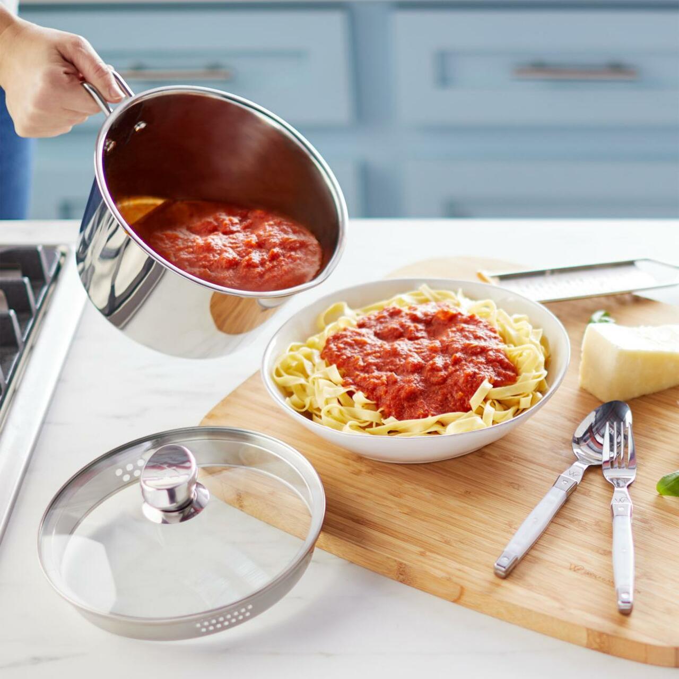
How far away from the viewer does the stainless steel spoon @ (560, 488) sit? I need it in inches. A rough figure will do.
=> Approximately 34 inches.
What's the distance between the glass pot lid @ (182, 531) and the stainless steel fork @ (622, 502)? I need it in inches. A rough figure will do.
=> Approximately 12 inches.
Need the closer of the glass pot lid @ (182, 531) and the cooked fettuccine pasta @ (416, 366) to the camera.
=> The glass pot lid.
